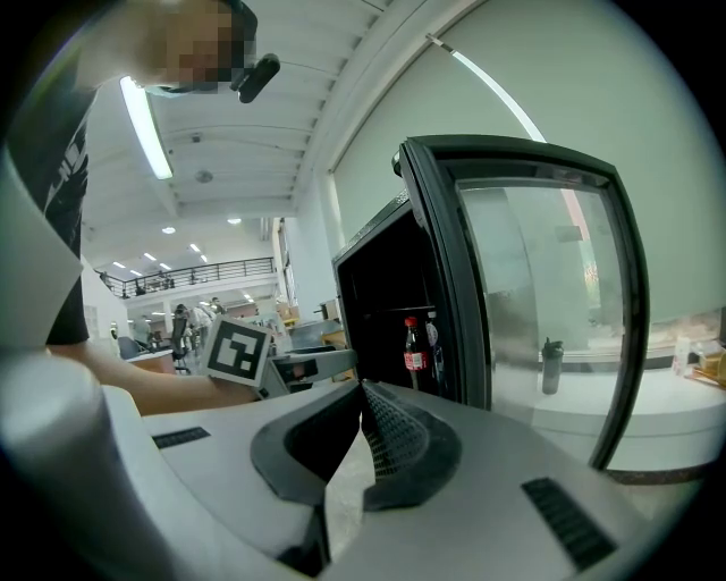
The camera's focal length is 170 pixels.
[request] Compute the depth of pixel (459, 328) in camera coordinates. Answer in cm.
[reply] 12.1 centimetres
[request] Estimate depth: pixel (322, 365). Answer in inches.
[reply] 8.0 inches
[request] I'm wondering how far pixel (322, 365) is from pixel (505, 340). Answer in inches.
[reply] 8.2 inches
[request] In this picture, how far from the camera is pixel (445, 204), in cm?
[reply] 12.0 centimetres
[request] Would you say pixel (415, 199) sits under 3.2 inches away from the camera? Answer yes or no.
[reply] no
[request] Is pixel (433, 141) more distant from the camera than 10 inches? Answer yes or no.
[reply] no
